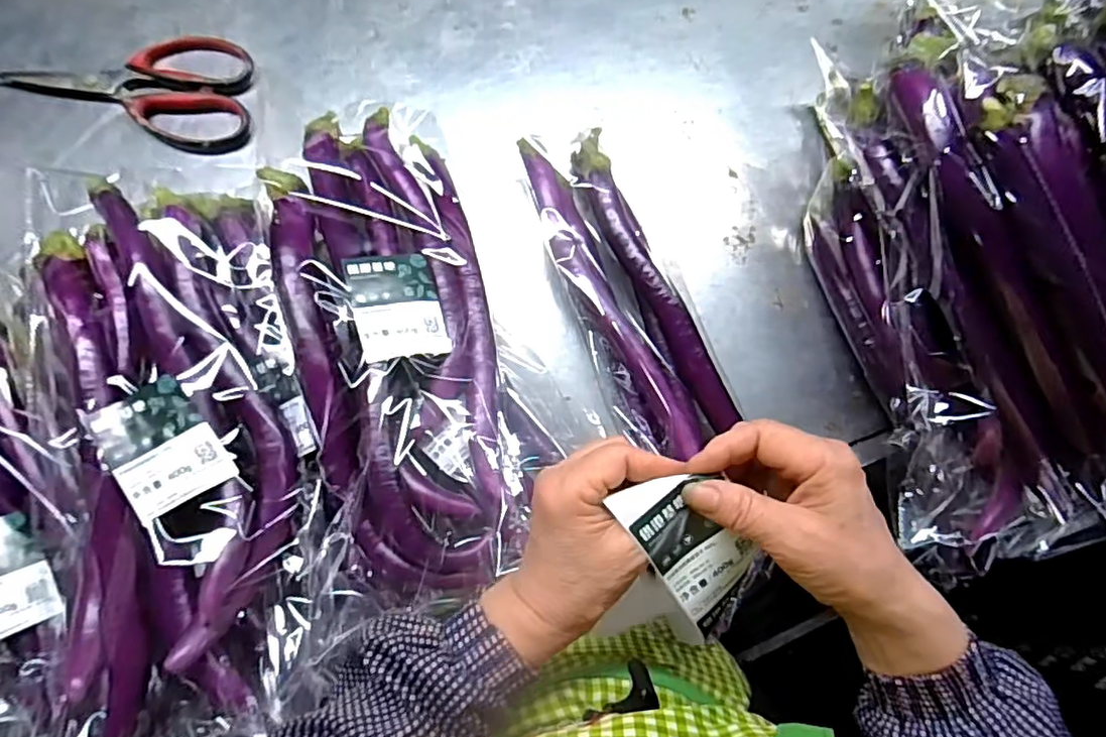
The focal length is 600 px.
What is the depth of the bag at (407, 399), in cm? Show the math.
Endpoints: (335, 119), (445, 594)
Real size ≈ 37.4 cm
Size in pixels = √((445 − 335)² + (594 − 119)²) = 488 px
Distance from the camera = focal length × real size / size in pixels = 600 × 37.4 / 488 = 46.0 cm
